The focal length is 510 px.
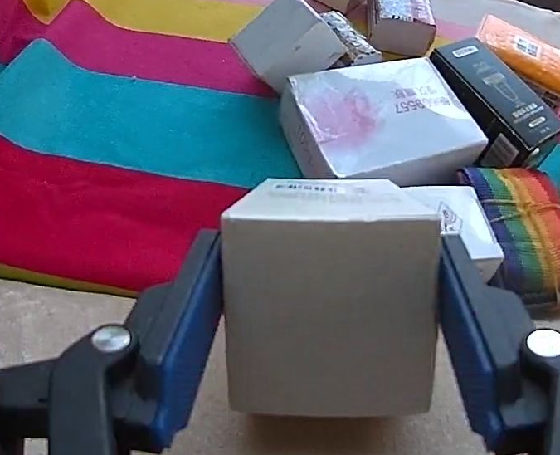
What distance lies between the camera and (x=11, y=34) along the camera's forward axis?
26.3 cm

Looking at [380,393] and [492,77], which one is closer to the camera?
[380,393]

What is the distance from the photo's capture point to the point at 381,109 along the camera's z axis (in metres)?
0.237

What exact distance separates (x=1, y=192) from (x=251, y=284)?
6.74 inches

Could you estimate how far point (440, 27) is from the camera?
0.337 m

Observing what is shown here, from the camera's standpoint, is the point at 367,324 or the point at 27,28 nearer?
the point at 367,324

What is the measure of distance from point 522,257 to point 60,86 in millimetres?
251

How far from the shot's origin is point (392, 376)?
0.392 feet

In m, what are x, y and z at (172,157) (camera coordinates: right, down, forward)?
(-0.055, -0.034, 0.253)

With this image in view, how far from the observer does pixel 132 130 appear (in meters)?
0.257

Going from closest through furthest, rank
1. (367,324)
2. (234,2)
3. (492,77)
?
(367,324)
(492,77)
(234,2)

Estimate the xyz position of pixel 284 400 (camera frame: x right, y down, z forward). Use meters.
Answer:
(0.000, 0.043, 0.122)

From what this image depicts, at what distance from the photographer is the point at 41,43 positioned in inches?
10.13

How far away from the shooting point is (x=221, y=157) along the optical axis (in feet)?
0.839

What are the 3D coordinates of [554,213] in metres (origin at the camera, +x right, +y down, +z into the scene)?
(0.127, -0.002, 0.214)

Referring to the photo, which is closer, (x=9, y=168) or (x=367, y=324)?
(x=367, y=324)

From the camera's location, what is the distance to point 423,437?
19.0cm

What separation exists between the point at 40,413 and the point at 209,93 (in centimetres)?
22.8

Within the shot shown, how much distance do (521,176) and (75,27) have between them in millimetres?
264

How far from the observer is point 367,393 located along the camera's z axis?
0.397ft

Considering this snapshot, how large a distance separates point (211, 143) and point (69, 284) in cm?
10.3

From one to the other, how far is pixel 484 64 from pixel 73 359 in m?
0.260

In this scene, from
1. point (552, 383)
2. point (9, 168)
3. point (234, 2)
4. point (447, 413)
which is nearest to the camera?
point (552, 383)
